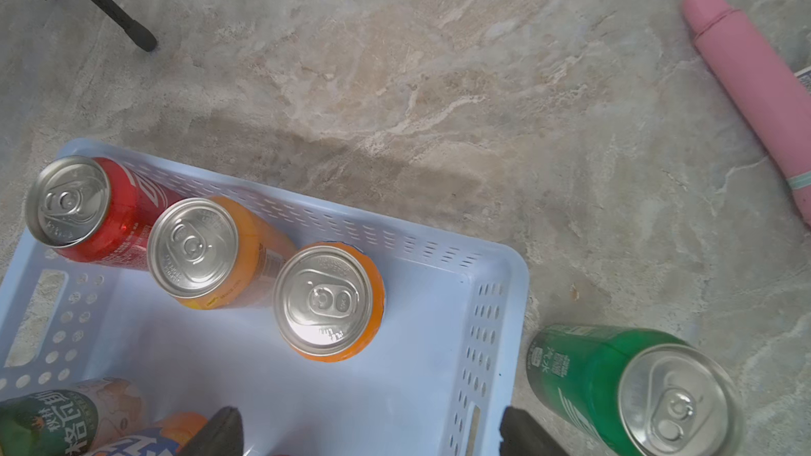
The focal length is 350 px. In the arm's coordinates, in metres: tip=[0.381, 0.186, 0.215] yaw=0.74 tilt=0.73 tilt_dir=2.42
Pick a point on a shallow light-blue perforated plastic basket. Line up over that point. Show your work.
Shallow light-blue perforated plastic basket: pixel (495, 267)
Spot straight below the gripper: (394, 360)
Gap right in the picture: about 0.070 m
Gap up in the picture: about 0.061 m
Picture right, in the arm's axes = (cos(yaw), sin(yaw)) = (cos(0.74), sin(0.74)) = (0.738, 0.674)
Picture up, in the arm's axes = (-sin(yaw), cos(yaw)) = (-0.674, 0.738)
Move = gap right * picture right + gap up * picture up = 0.070 * (0.738, 0.674) + 0.061 * (-0.674, 0.738) = (0.011, 0.092) m
New position = tip + move = (0.381, 0.186) + (0.011, 0.092) = (0.392, 0.278) m
Distance to move = sqrt(0.011^2 + 0.092^2) = 0.093 m
Lined up already (within 0.02 m)? 0.093 >= 0.02, so no
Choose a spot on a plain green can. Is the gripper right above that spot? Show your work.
Plain green can: pixel (639, 395)
Spot straight below the gripper: (394, 360)
Gap right in the picture: about 0.121 m
Gap up in the picture: about -0.005 m
Picture right, in the arm's axes = (cos(yaw), sin(yaw)) = (cos(0.74), sin(0.74)) = (0.738, 0.674)
Picture up, in the arm's axes = (-sin(yaw), cos(yaw)) = (-0.674, 0.738)
Move = gap right * picture right + gap up * picture up = 0.121 * (0.738, 0.674) + (-0.005) * (-0.674, 0.738) = (0.093, 0.078) m
New position = tip + move = (0.381, 0.186) + (0.093, 0.078) = (0.474, 0.264) m
Distance to move = sqrt(0.093^2 + 0.078^2) = 0.121 m
Lined up (within 0.02 m)? 0.121 >= 0.02, so no
